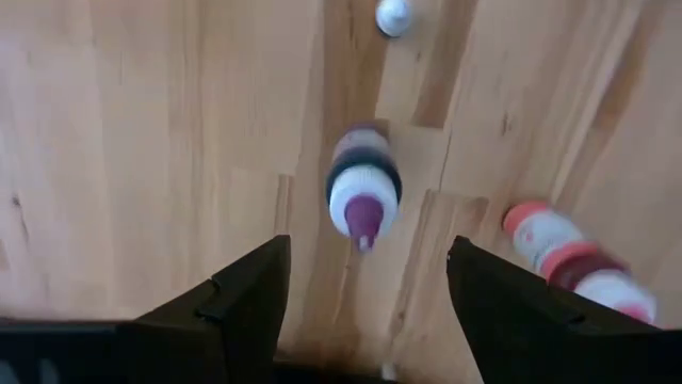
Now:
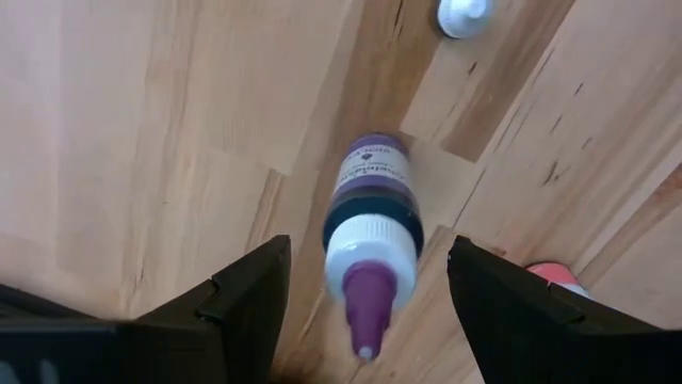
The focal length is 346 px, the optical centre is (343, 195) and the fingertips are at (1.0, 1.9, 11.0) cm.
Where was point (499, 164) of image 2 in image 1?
[461, 127]
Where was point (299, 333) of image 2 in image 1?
[334, 316]
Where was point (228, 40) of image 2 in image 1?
[227, 78]
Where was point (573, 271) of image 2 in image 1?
[551, 201]
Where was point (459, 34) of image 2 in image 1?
[395, 33]
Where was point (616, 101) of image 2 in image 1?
[537, 58]
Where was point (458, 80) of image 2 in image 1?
[410, 69]
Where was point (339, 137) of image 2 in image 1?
[328, 135]
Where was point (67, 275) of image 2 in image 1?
[123, 309]
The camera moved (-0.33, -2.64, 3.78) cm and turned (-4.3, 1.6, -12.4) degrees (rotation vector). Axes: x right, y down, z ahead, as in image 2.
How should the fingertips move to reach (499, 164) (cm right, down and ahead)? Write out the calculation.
Same point in image 1: (461, 127)
Lens distortion: small
Without the rotation = (461, 127) rotated by (4.3, -1.6, 12.4) degrees = (467, 127)
Disparity in y = 127 − 164 = -37 px
Pixels from centre = 127 − 195 = -68 px
Depth = (focal length × move down − pixels from centre × move ahead) ÷ disparity = (346 × (-2.64) − (-68) × 3.78) ÷ (-37) = (-913.44 − (-257.04)) ÷ (-37) = -656.4 ÷ (-37) = 17.7 cm
Right of the camera = (x − centre x) × depth ÷ focal length = (499 − 343) × 17.7 ÷ 346 = 8.0 cm
Down from the camera = (y − centre y) × depth ÷ focal length = (164 − 195) × 17.7 ÷ 346 = -1.6 cm
Offset = (right, down, depth) − fingertips = (8.0, -1.6, 17.7) − (1.0, 1.9, 11.0) = (7.0, -3.5, 6.7) cm
Between the fingers? no
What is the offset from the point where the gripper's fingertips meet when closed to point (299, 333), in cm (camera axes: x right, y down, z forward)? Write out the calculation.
Same point in image 1: (334, 316)
Lens distortion: small
Without the rotation = (334, 316) rotated by (4.3, -1.6, 12.4) degrees = (302, 282)
Disparity in y = 282 − 333 = -51 px
Pixels from centre = 282 − 195 = 87 px
Depth = (focal length × move down − pixels from centre × move ahead) ÷ disparity = (346 × (-2.64) − 87 × 3.78) ÷ (-51) = (-913.44 − 328.86) ÷ (-51) = -1242.3 ÷ (-51) = 24.4 cm
Right of the camera = (x − centre x) × depth ÷ focal length = (299 − 343) × 24.4 ÷ 346 = -3.1 cm
Down from the camera = (y − centre y) × depth ÷ focal length = (333 − 195) × 24.4 ÷ 346 = 9.7 cm
Offset = (right, down, depth) − fingertips = (-3.1, 9.7, 24.4) − (1.0, 1.9, 11.0) = (-4.1, 7.8, 13.4) cm
Between the fingers? no
